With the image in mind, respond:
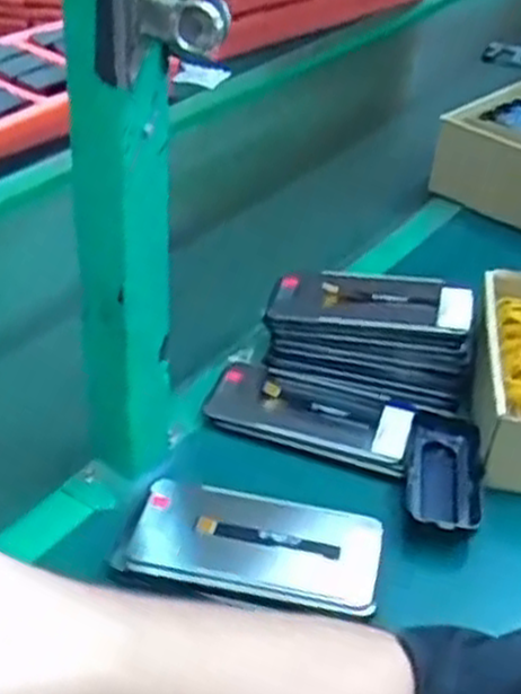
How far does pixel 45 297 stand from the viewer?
0.71 meters

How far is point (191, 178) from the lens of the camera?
4.740 ft

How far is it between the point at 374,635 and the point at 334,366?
38.2 cm

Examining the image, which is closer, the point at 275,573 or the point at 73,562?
the point at 275,573

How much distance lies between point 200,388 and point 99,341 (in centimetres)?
18.4

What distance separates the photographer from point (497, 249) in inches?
39.94

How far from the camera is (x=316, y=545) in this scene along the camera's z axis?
1.872 ft

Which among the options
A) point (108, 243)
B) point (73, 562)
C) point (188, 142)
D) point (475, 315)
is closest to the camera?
point (108, 243)

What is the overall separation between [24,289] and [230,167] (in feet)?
2.48

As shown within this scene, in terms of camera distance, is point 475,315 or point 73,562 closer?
point 73,562

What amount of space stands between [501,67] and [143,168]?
3.888 ft

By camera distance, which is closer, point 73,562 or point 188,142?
point 73,562

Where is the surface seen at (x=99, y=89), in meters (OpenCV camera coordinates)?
(-0.084, -0.134, 0.468)

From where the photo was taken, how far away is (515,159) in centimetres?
96.0

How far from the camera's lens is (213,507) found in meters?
0.60

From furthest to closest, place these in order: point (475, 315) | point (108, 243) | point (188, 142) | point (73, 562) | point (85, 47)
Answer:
1. point (188, 142)
2. point (475, 315)
3. point (73, 562)
4. point (108, 243)
5. point (85, 47)

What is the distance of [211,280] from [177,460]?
17.02 inches

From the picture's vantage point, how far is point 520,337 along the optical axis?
0.72 m

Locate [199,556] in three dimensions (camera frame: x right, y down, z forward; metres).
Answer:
(-0.039, 0.132, 0.563)

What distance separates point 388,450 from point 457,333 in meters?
0.10

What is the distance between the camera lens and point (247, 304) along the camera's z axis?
3.564ft

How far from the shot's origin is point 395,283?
0.74 metres

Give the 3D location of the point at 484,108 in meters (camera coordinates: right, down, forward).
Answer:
(0.260, -0.277, 1.062)
